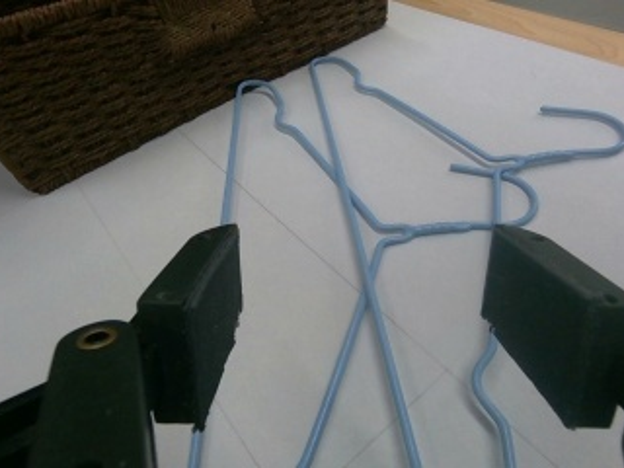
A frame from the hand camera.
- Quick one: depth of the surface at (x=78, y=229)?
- 30.4 centimetres.
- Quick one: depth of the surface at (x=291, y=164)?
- 31.6 centimetres.
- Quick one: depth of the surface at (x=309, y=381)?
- 20.5 centimetres.
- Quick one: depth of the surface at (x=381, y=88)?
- 36.4 centimetres.
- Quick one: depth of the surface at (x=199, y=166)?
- 33.0 centimetres.
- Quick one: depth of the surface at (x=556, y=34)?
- 41.9 centimetres.
